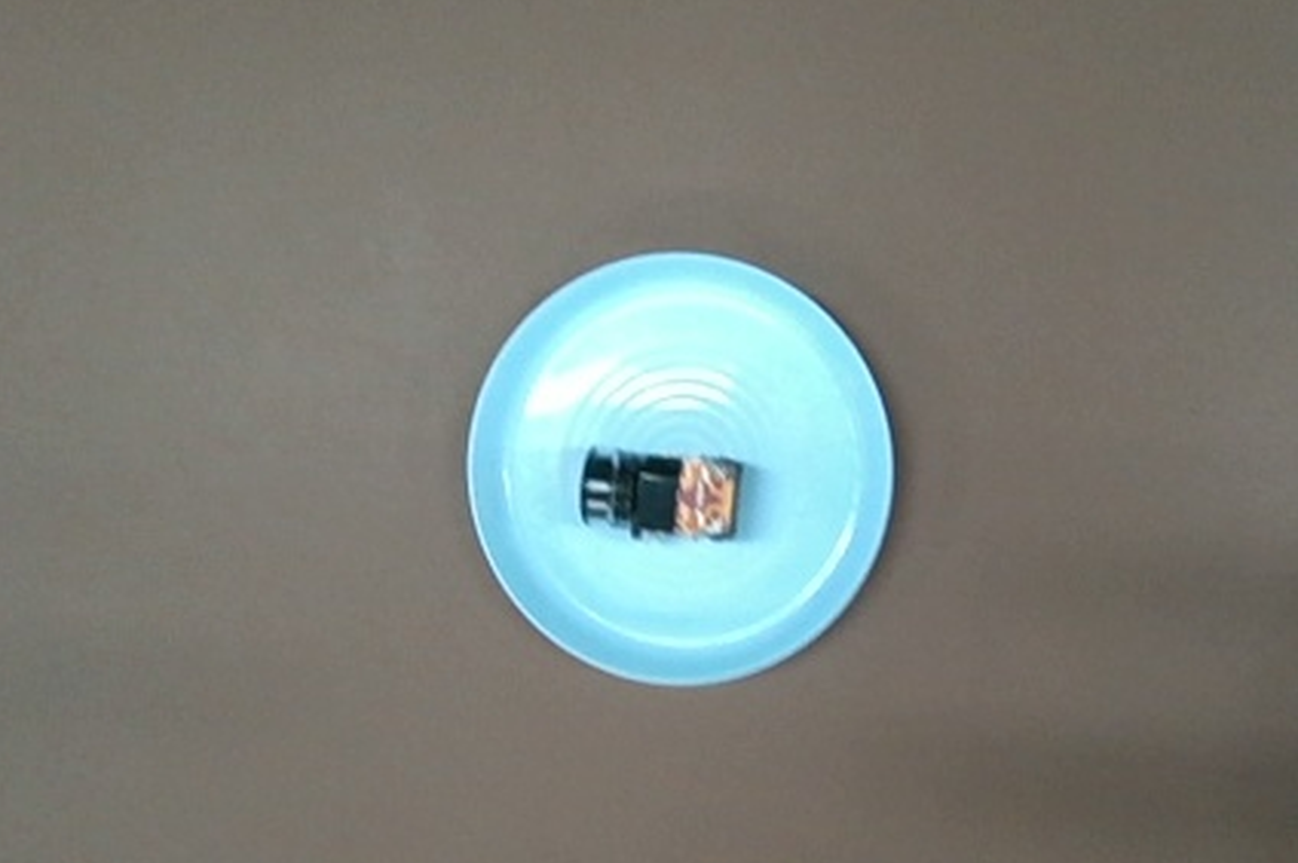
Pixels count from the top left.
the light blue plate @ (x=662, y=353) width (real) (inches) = 7.3
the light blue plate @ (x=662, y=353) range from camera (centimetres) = 52.0
